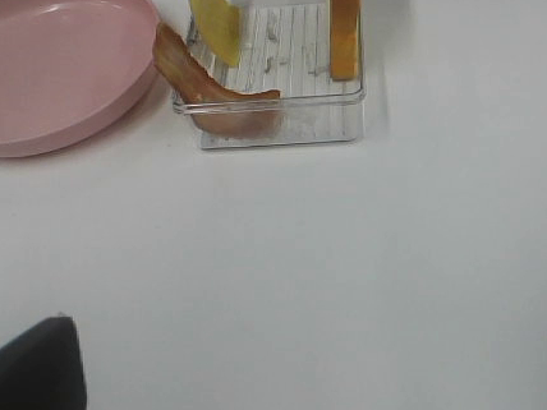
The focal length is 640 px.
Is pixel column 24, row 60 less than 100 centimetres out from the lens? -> yes
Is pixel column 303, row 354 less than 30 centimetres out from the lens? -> no
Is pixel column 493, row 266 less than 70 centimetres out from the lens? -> yes
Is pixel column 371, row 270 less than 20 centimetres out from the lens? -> no
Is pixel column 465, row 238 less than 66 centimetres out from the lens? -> yes
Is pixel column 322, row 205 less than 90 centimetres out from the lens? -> yes
